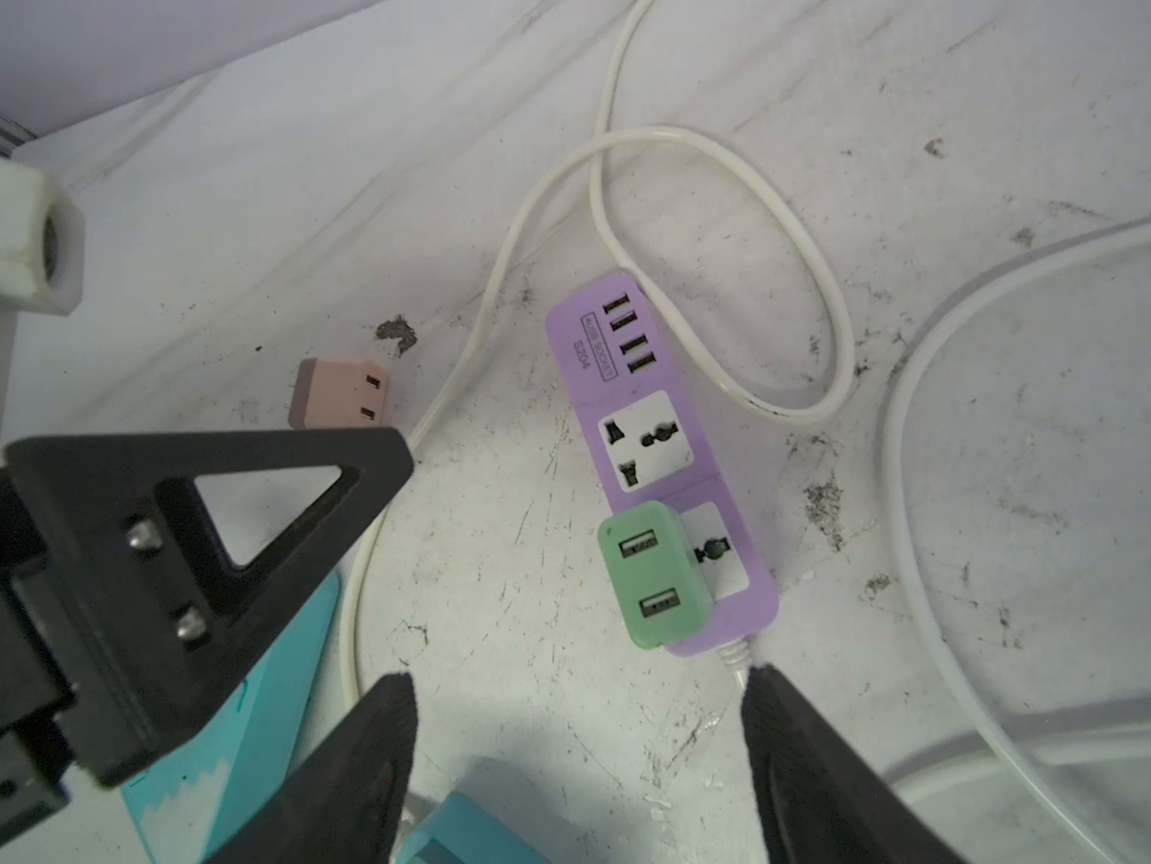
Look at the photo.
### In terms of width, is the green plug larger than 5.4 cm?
no

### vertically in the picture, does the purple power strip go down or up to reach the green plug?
down

